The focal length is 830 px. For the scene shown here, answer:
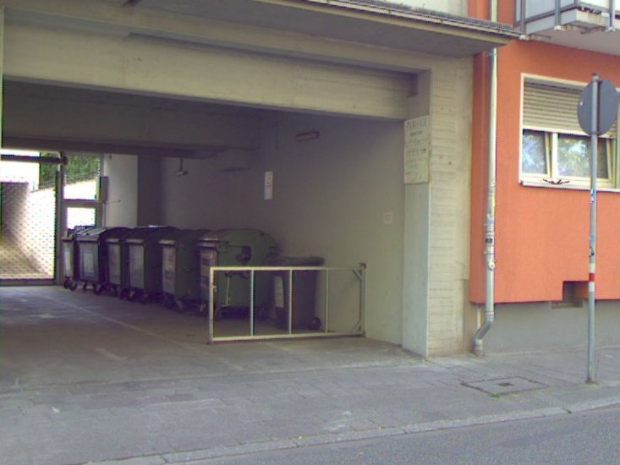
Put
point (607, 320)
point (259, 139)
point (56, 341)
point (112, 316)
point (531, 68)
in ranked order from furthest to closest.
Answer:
point (259, 139) → point (112, 316) → point (607, 320) → point (531, 68) → point (56, 341)

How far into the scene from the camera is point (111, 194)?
68.3 ft

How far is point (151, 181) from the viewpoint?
19432 millimetres

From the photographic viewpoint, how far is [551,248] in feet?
35.4

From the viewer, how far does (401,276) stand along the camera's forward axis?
10405 mm

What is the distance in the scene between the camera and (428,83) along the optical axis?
1003 centimetres

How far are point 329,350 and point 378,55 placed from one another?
3.36 meters

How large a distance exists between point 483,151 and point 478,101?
0.61 metres

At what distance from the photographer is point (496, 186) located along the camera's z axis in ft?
33.9

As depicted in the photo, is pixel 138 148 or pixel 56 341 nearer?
pixel 56 341

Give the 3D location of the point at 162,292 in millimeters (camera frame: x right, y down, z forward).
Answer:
(-2702, 1056, 15404)

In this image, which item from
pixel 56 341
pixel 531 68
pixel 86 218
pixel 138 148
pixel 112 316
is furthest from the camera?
pixel 86 218

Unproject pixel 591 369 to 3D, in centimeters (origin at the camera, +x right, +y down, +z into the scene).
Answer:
(313, 146, 917)

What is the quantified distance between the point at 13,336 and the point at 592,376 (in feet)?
22.4

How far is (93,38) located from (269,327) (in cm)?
426

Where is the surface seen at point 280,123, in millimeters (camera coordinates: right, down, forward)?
(-483, -1737, 13826)

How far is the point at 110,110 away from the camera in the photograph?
43.9 feet

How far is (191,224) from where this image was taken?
48.1 ft

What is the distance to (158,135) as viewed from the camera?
13811mm

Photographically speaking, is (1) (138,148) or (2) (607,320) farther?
(1) (138,148)

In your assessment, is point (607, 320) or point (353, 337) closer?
point (353, 337)

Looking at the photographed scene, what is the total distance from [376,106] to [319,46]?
4.34 feet

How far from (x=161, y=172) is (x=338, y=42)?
10.3 m
